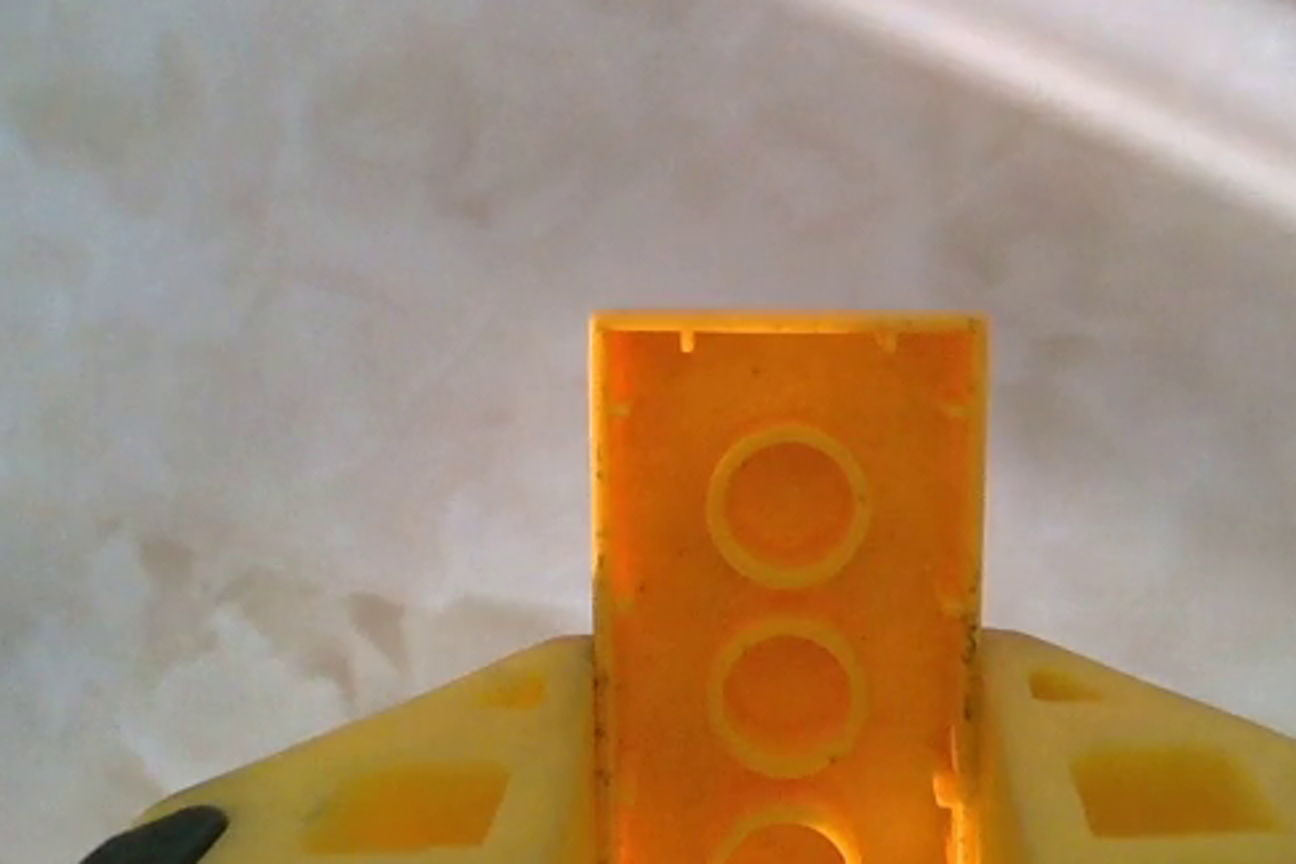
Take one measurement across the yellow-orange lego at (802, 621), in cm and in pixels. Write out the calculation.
Actual size ~ 3.0 cm
Edge pixels: (596, 621), (977, 621)
Size in pixels = 977 - 596 = 381 px
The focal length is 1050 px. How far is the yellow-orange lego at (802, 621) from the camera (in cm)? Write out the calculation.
Depth = focal length * actual size / size in pixels = 1050 * 3.0 / 381 = 8.3 cm
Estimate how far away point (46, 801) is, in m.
0.17
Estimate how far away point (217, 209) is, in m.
0.18
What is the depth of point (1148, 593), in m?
0.17
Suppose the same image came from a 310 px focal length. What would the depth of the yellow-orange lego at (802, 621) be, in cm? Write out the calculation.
Depth = focal length * actual size / size in pixels = 310 * 3.0 / 381 = 2.4 cm
